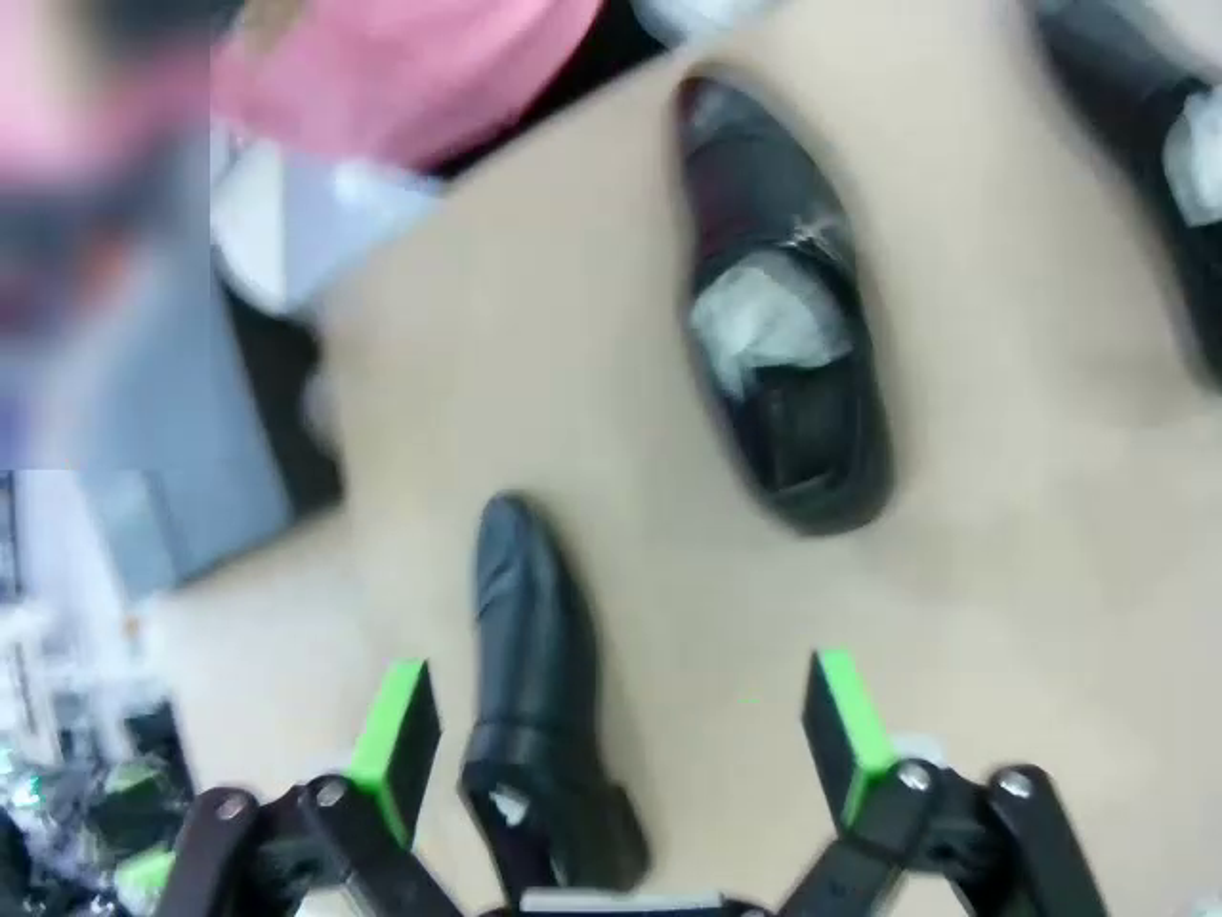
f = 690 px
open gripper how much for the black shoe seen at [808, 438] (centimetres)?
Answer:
Something like 7.8 cm.
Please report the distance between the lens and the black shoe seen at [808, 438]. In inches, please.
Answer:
Roughly 11.0 in from the viewpoint.
